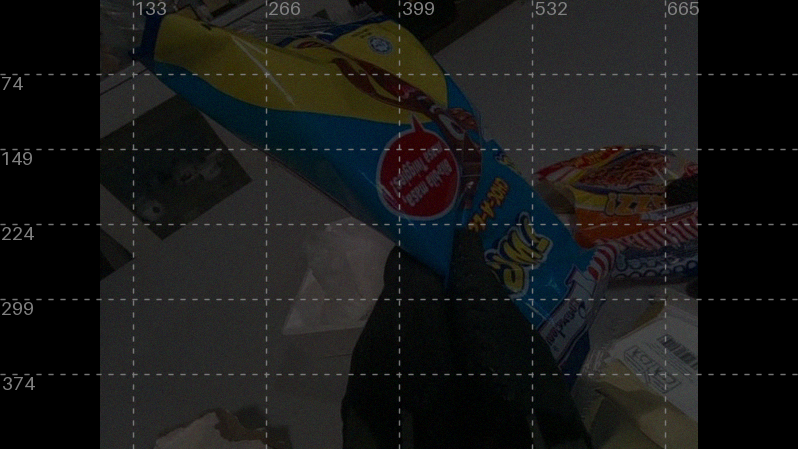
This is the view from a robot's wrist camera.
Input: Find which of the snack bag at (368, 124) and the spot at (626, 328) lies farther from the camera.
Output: The spot at (626, 328)
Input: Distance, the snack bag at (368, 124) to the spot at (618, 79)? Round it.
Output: 0.38 meters
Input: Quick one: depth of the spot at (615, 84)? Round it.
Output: 0.37 meters
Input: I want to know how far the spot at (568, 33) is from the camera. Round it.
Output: 0.50 meters
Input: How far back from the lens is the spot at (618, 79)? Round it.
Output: 0.38 meters
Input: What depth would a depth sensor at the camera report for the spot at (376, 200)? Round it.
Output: 0.08 meters
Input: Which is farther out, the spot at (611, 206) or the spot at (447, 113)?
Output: The spot at (611, 206)
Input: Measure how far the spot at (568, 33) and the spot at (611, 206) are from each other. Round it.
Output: 0.36 meters
